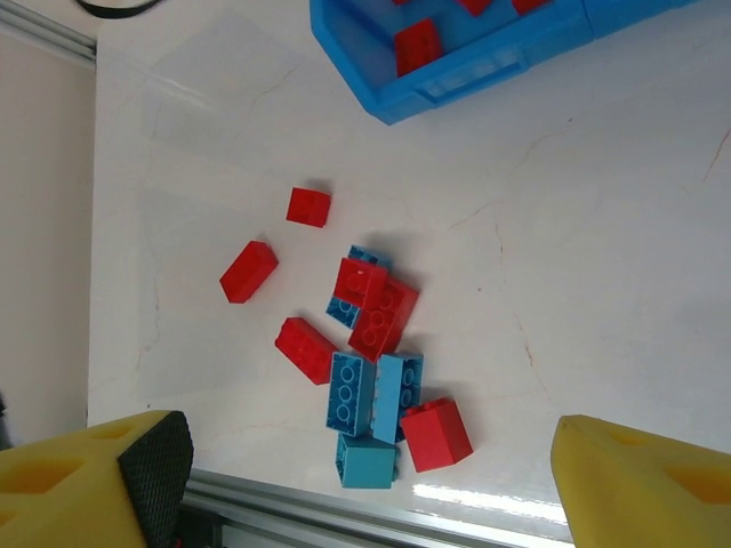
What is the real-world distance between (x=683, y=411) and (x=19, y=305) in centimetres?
85.3

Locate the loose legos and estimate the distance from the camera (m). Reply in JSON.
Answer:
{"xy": [366, 344], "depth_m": 0.358}

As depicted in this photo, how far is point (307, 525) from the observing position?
41.5 centimetres

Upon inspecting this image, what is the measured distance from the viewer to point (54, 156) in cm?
77.1

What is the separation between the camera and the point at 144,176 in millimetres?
637

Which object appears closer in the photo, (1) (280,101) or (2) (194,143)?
(1) (280,101)

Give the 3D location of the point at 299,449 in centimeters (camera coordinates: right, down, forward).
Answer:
(-6.0, 16.5, 42.1)

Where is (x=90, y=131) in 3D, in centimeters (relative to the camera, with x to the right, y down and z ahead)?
(-50.7, -26.5, 82.8)

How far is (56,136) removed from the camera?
779 millimetres

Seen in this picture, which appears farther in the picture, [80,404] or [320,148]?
[80,404]

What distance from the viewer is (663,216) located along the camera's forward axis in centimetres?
26.5

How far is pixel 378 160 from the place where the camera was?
39.2cm

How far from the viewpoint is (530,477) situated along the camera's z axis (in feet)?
0.976

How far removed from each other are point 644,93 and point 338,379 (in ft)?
0.982

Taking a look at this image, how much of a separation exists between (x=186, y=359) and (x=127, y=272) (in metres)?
0.196

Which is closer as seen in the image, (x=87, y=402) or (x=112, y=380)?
(x=112, y=380)

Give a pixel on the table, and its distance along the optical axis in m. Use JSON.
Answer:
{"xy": [617, 263], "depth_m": 0.277}

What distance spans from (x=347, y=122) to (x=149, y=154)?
0.363 m

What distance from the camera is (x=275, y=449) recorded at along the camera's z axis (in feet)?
1.441
